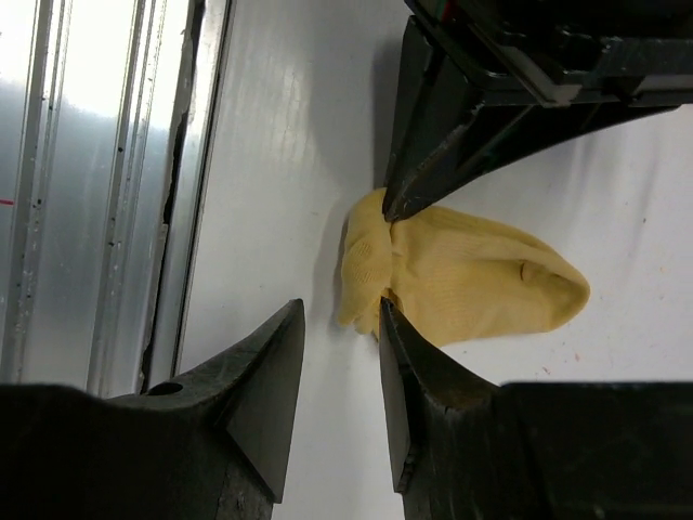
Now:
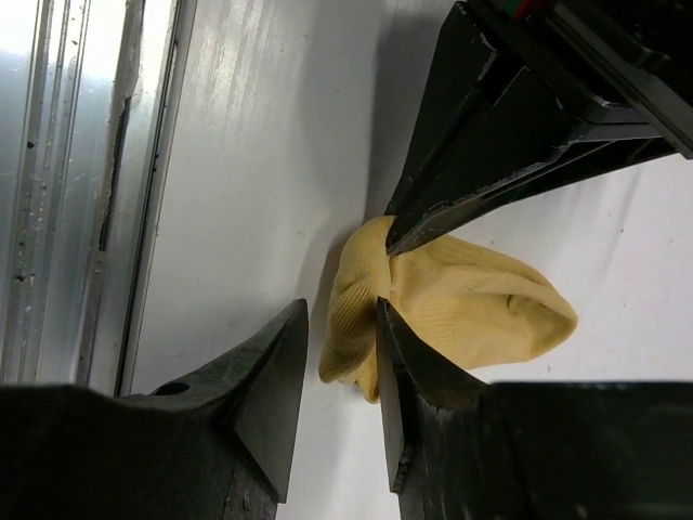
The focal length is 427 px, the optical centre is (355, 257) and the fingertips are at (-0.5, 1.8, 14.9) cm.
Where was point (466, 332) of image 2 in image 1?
[478, 298]
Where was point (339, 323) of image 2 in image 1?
[350, 274]
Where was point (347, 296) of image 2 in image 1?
[354, 252]
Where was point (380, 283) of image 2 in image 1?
[380, 240]
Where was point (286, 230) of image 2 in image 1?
[305, 211]
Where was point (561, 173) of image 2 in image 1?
[523, 142]
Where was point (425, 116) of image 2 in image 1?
[399, 106]
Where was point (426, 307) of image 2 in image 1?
[433, 272]
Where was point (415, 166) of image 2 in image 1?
[396, 144]
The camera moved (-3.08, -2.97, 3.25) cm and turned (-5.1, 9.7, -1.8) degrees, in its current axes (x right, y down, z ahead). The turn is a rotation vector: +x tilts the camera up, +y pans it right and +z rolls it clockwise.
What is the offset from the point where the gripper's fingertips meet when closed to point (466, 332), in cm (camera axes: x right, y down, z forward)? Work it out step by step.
In image 1: (478, 298)
Lens distortion: small
With the camera's turn undone = (478, 298) rotated by (5.1, -9.7, 1.8) degrees = (402, 262)
Shift in y = 262 - 332 = -70 px
Pixels from centre = 262 - 257 = 5 px
Depth = (focal length × move down - pixels from centre × move ahead) / shift = (427 × (-2.97) - 5 × 3.25) / (-70) = (-1268.19 - 16.25) / (-70) = -1284.44 / (-70) = 18.3 cm
Right of the camera = (x - centre x) × depth / focal length = (466 - 355) × 18.3 / 427 = 4.8 cm
Down from the camera = (y - centre y) × depth / focal length = (332 - 257) × 18.3 / 427 = 3.2 cm
Offset = (right, down, depth) - fingertips = (4.8, 3.2, 18.3) - (-0.5, 1.8, 14.9) = (5.3, 1.4, 3.4) cm
Between the fingers? no
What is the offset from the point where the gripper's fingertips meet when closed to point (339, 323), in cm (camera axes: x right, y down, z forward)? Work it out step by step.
In image 1: (350, 274)
Lens distortion: small
With the camera's turn undone = (350, 274) rotated by (5.1, -9.7, 1.8) degrees = (277, 235)
Shift in y = 235 - 323 = -88 px
Pixels from centre = 235 - 257 = -22 px
Depth = (focal length × move down - pixels from centre × move ahead) / shift = (427 × (-2.97) - (-22) × 3.25) / (-88) = (-1268.19 - (-71.5)) / (-88) = -1196.69 / (-88) = 13.6 cm
Right of the camera = (x - centre x) × depth / focal length = (339 - 355) × 13.6 / 427 = -0.5 cm
Down from the camera = (y - centre y) × depth / focal length = (323 - 257) × 13.6 / 427 = 2.1 cm
Offset = (right, down, depth) - fingertips = (-0.5, 2.1, 13.6) - (-0.5, 1.8, 14.9) = (0.0, 0.3, -1.3) cm
Between the fingers? yes
